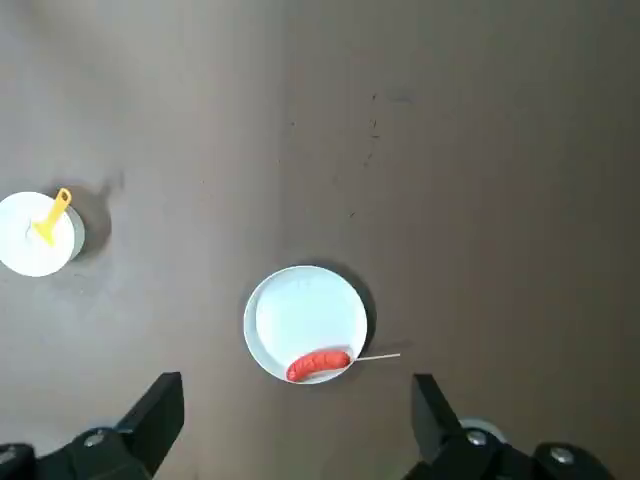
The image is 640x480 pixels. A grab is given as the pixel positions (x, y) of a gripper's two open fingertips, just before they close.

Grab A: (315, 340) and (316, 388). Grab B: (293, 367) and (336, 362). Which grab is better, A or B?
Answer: A

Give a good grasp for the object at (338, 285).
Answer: [[346, 329], [371, 333]]

